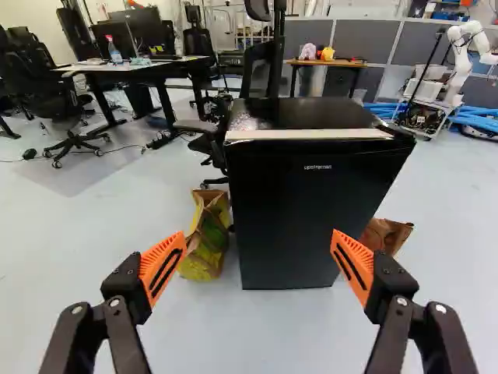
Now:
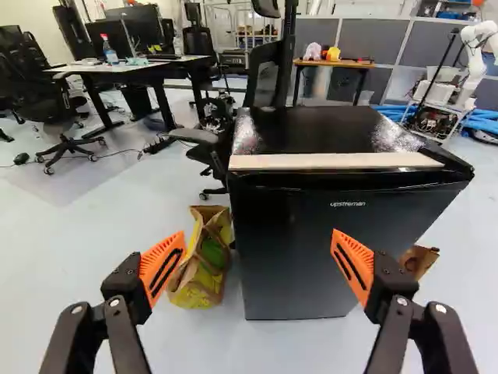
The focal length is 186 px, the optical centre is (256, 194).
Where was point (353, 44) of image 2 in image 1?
[347, 44]
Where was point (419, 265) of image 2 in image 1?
[396, 238]
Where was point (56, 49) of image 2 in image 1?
[60, 50]
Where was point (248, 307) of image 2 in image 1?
[245, 278]
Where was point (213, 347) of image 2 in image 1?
[213, 312]
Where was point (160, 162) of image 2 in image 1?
[162, 156]
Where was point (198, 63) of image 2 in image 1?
[197, 63]
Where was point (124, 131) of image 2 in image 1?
[127, 128]
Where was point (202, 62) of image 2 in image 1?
[202, 62]
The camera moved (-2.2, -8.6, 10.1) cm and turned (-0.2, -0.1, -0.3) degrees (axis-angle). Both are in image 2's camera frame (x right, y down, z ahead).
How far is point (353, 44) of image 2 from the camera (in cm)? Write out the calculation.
Match in image 1: (347, 44)
Lens distortion: small
Corrected for the turn = (347, 44) rotated by (0.2, 0.1, 0.3) degrees = (348, 43)
Shift in x = 348 - 353 = -5 px, too small to triangulate
Estimated depth: about 248.4 cm
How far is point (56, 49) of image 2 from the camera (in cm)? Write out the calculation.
Match in image 1: (60, 50)
Lens distortion: too large to triangulate
Estimated depth: about 369.6 cm
